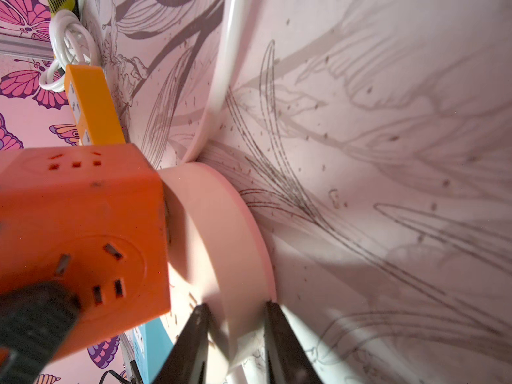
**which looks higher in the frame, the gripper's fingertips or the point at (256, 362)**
the gripper's fingertips

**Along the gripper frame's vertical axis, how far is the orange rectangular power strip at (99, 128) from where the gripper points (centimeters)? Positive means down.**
-4.2

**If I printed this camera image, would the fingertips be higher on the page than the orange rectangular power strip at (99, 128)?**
no

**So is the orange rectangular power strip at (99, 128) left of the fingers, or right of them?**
left

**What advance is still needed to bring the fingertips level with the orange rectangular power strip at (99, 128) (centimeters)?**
16.6

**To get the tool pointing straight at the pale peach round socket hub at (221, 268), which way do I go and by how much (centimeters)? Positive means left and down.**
[0.7, -2.5]

